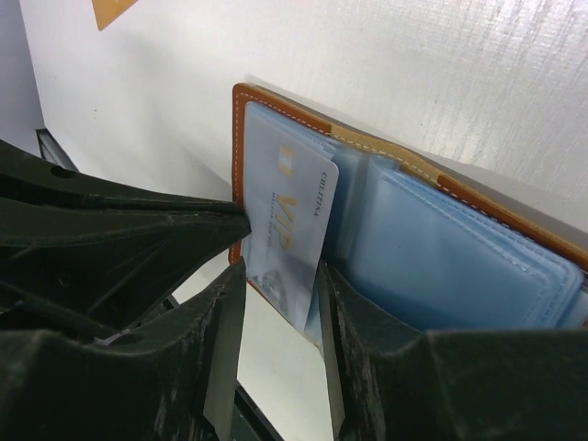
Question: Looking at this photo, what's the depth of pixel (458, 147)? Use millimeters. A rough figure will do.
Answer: 101 millimeters.

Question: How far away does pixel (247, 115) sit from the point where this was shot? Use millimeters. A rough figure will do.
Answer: 152 millimeters.

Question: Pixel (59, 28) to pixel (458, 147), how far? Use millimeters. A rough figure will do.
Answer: 406 millimeters.

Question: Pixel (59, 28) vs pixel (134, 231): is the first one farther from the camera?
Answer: Yep.

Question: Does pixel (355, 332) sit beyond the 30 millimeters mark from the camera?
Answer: Yep.

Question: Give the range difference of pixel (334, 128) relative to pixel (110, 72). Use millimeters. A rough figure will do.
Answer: -154 millimeters.

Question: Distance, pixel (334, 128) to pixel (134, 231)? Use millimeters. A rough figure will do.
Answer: 92 millimeters.

